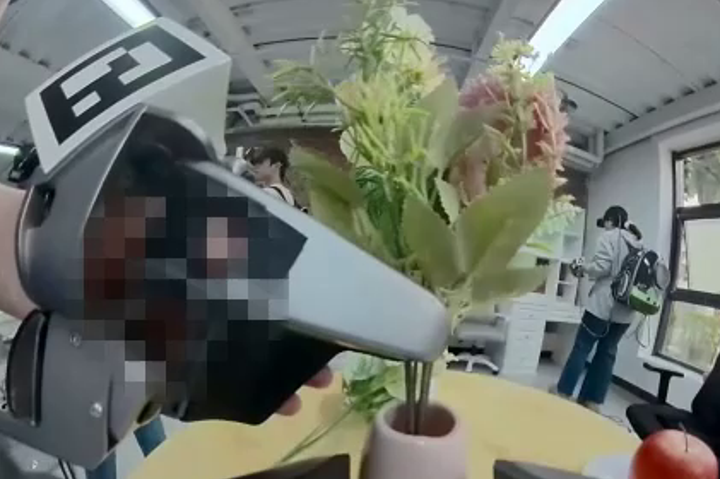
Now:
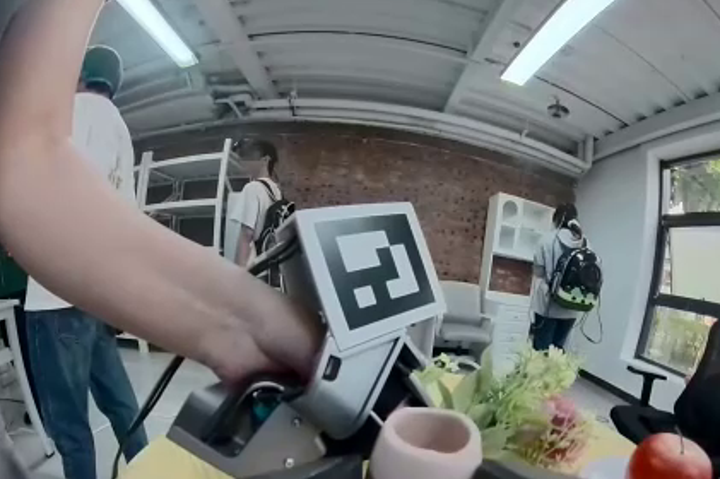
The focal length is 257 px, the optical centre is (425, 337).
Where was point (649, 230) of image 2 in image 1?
[663, 223]
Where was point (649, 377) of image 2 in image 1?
[665, 374]
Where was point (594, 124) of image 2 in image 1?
[603, 117]
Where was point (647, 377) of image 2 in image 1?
[663, 374]
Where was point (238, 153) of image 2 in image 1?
[250, 160]
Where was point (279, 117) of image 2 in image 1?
[289, 123]
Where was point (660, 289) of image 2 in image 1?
[678, 284]
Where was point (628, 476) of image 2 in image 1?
[632, 473]
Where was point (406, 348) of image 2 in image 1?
moved
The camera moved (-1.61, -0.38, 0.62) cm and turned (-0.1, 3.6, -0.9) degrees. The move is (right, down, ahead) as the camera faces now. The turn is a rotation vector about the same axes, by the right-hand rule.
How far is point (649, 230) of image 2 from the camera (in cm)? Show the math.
In image 1: (663, 223)
Lens distortion: too large to triangulate
Estimated depth ≈ 203.6 cm
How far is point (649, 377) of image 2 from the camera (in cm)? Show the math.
In image 1: (665, 374)
Lens distortion: too large to triangulate
Estimated depth ≈ 99.3 cm
